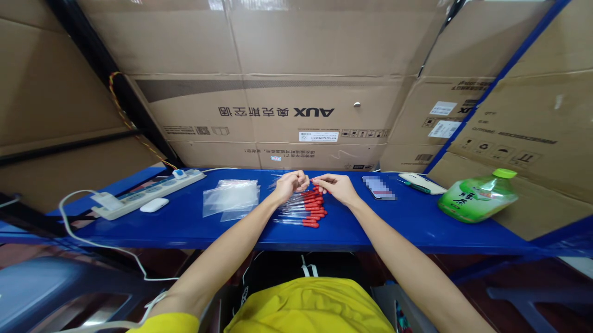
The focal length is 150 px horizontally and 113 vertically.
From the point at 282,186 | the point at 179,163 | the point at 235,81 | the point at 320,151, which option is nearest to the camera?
the point at 282,186

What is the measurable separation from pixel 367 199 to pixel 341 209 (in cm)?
12.5

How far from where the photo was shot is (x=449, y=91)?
18.08 inches

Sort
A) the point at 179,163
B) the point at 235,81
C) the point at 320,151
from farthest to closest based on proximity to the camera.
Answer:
the point at 179,163 → the point at 320,151 → the point at 235,81

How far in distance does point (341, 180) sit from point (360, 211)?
10.9 centimetres

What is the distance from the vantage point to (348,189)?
0.392 metres

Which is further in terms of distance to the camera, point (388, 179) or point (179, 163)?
point (179, 163)

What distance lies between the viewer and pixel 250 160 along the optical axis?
2.120ft

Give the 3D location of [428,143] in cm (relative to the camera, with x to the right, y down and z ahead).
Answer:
(51.5, -12.9, 59.7)

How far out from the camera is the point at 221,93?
1.513 feet

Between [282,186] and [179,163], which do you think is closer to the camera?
[282,186]

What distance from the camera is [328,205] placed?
1.522 ft

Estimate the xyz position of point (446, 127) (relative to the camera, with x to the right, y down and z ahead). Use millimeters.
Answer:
(537, -198, 546)

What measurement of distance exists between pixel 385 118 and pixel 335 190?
14.81 inches

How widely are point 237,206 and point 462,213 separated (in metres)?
0.630

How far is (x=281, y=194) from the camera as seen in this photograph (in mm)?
379

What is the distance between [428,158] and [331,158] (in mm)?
431

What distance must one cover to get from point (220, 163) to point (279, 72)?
50.9cm

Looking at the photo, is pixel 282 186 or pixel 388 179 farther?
pixel 388 179

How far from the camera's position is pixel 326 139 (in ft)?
1.838

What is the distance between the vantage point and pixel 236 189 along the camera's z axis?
518 millimetres

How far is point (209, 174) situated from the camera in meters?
0.617

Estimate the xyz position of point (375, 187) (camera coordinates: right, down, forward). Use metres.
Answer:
(0.280, 0.098, 0.555)
